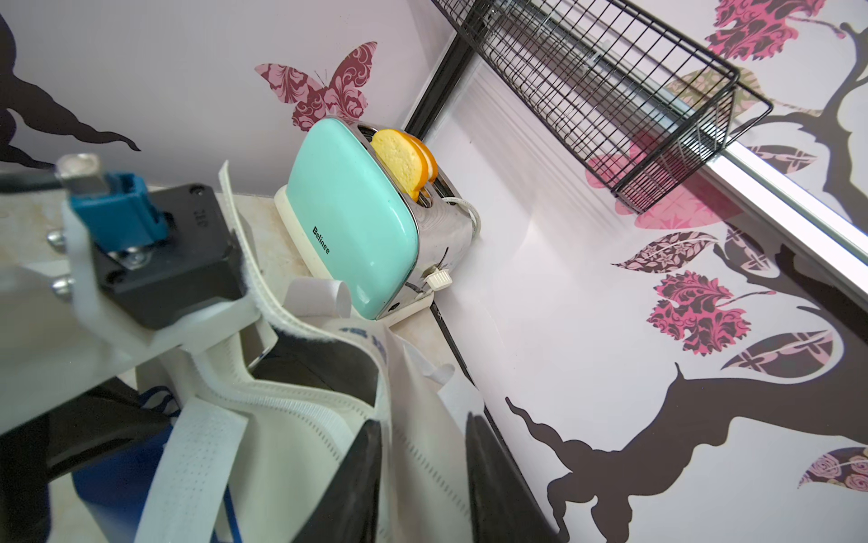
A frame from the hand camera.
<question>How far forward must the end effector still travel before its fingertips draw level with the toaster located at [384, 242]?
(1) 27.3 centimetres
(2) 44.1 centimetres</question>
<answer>(1) 27.3 centimetres</answer>
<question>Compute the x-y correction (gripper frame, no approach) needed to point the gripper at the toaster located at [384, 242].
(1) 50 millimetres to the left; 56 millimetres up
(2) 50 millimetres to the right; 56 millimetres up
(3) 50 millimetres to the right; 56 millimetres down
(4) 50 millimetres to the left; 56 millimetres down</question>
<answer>(4) 50 millimetres to the left; 56 millimetres down</answer>
